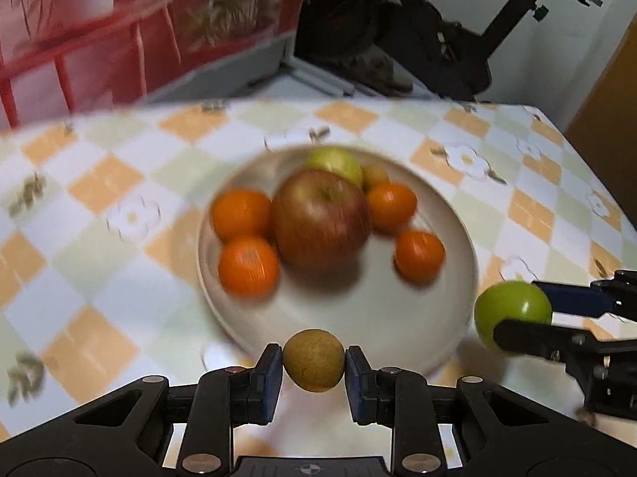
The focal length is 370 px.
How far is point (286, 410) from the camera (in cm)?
21.0
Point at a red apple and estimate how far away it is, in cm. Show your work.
Position in the image: (319, 213)
Edge pixels: (308, 169), (332, 267)
Size in the image = √((332 - 308)² + (267 - 169)²) = 101 px
Real size ≈ 6.1 cm
Depth = focal length × real size / size in the image = 370 × 6.1 / 101 = 22.3 cm
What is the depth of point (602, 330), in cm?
27.2
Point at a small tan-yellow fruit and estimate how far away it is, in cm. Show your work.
Position in the image: (312, 352)
Edge pixels: (314, 329), (314, 392)
Size in the image = 392 - 329 = 63 px
Real size ≈ 2.6 cm
Depth = focal length × real size / size in the image = 370 × 2.6 / 63 = 15.3 cm
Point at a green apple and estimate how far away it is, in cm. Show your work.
Position in the image: (322, 154)
Edge pixels: (310, 153), (362, 172)
Size in the image = √((362 - 310)² + (172 - 153)²) = 55 px
Real size ≈ 4.1 cm
Depth = focal length × real size / size in the image = 370 × 4.1 / 55 = 27.6 cm
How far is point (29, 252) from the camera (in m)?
0.23
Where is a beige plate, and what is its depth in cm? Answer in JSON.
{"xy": [403, 325], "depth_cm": 24.5}
